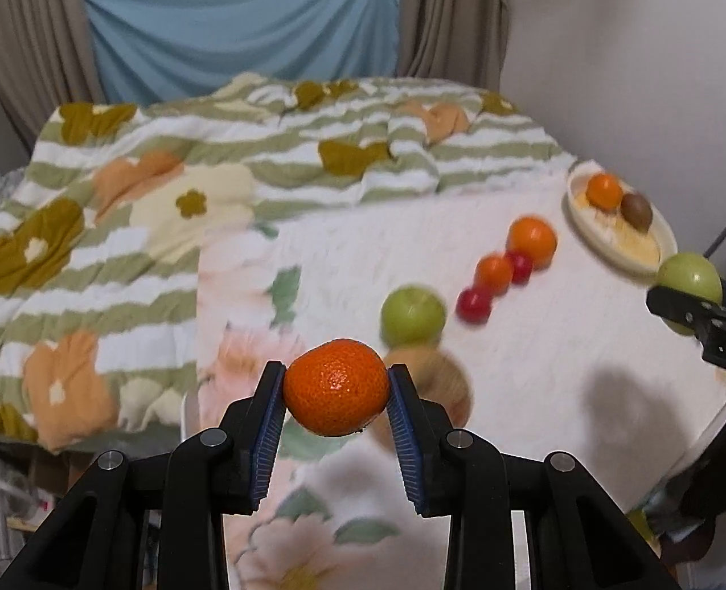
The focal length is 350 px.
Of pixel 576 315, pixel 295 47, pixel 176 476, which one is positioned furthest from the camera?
pixel 295 47

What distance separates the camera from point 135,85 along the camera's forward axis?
3.446ft

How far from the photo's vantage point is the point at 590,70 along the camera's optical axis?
2.624 feet

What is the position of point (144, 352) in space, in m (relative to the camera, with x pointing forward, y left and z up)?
(0.465, 0.338, -0.093)

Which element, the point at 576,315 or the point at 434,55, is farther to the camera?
the point at 434,55

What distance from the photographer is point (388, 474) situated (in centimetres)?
22.8

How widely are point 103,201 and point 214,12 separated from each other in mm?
959

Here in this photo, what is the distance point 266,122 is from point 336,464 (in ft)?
3.133

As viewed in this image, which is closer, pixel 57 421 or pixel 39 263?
pixel 57 421

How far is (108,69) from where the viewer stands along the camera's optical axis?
0.936 metres

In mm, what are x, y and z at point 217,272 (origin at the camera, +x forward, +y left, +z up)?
(333, 146, 22)

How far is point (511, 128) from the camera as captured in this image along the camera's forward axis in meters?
0.946

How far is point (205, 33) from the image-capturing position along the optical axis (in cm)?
101.7

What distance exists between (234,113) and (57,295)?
2.117 feet

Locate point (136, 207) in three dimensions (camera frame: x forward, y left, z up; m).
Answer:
(0.618, 0.480, 0.185)

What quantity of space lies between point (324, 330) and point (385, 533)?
17.5 cm

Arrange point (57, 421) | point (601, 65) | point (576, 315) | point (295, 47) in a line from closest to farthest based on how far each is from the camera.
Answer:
point (576, 315)
point (57, 421)
point (601, 65)
point (295, 47)

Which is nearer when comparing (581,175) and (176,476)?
(176,476)

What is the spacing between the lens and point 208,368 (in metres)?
0.267

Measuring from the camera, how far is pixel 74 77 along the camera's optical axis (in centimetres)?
77.8

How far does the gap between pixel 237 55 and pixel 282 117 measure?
54.6 centimetres

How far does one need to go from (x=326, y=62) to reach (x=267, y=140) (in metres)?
0.816

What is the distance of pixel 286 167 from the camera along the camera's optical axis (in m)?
0.722
